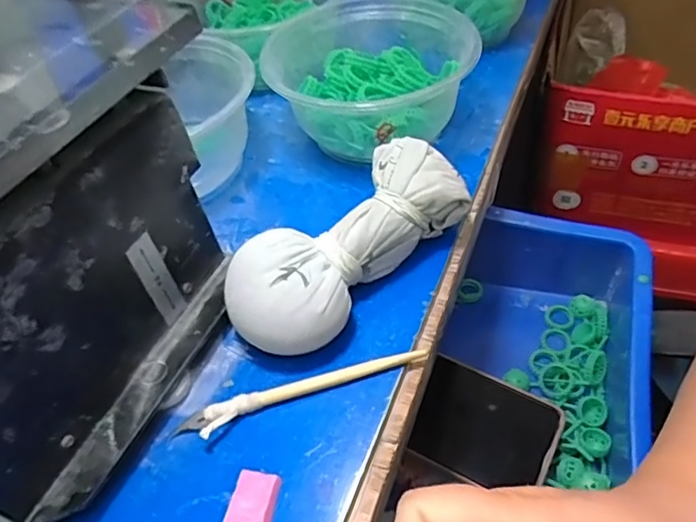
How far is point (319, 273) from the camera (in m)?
0.266
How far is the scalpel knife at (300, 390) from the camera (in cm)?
25.8
